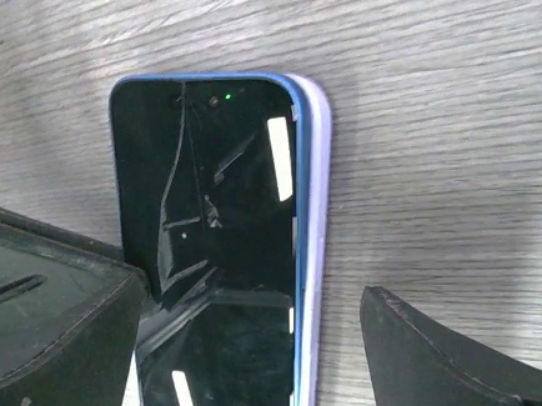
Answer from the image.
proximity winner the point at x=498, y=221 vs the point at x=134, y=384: point at x=498, y=221
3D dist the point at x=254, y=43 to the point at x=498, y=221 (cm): 9.1
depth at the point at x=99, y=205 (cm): 19.8
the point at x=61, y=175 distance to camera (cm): 20.5
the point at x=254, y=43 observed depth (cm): 15.9
